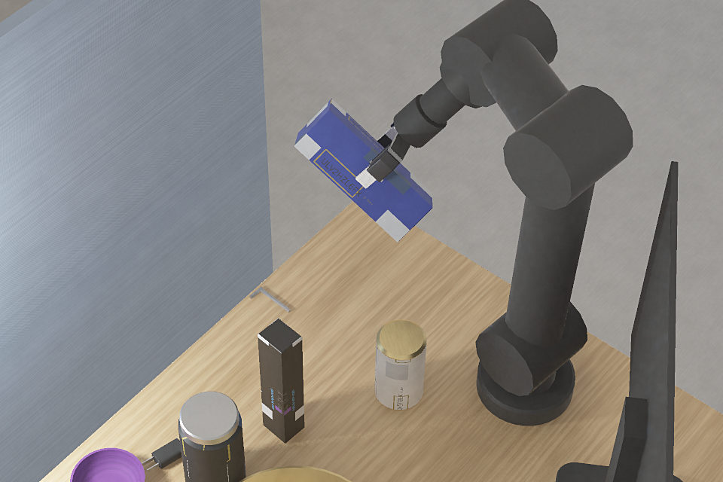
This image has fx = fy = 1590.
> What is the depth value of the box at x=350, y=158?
Approximately 2.11 metres
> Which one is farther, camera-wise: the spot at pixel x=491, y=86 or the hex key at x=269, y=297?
The hex key at x=269, y=297
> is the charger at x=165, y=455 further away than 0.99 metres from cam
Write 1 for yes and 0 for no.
1
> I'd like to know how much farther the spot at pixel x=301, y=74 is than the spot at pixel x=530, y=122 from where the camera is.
Approximately 1.74 metres
